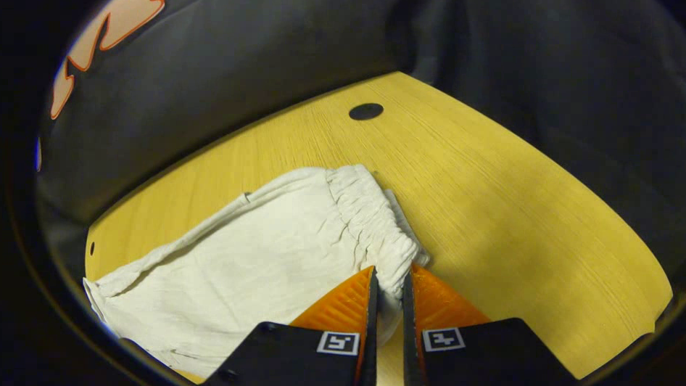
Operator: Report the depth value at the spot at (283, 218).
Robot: 7.5 inches.
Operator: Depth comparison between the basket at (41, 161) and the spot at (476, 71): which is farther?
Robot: I don't see any basket in this image.
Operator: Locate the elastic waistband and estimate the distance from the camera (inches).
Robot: (370, 223), 6.1 inches
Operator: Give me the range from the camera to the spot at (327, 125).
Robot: The spot at (327, 125) sits about 12.2 inches away.
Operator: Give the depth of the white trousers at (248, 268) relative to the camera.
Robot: Looks like 6.4 inches.
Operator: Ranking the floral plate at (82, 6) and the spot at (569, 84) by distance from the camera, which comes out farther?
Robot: I'd need a view that shows the floral plate, and this one doesn't.
